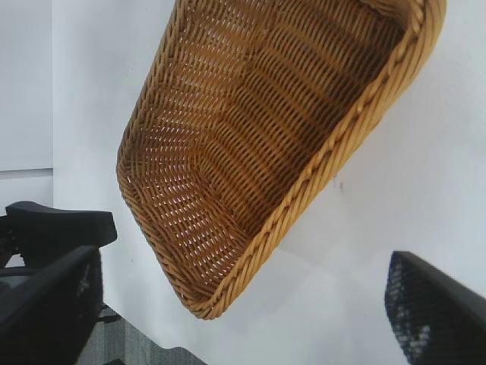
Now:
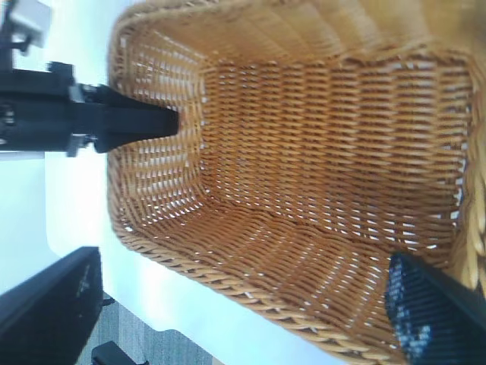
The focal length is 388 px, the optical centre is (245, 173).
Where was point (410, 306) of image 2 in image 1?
on the gripper
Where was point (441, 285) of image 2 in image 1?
on the gripper
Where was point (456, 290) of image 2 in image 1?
on the gripper
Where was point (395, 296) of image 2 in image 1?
on the gripper
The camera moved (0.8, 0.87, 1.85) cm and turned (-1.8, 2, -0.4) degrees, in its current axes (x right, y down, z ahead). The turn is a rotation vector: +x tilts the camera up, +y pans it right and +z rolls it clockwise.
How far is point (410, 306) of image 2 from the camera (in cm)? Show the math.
Match in image 1: it moves with the camera, so can't triangulate
Depth ≈ 10.7 cm
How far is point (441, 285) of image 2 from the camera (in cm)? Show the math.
Match in image 1: it moves with the camera, so can't triangulate
Depth ≈ 9.6 cm
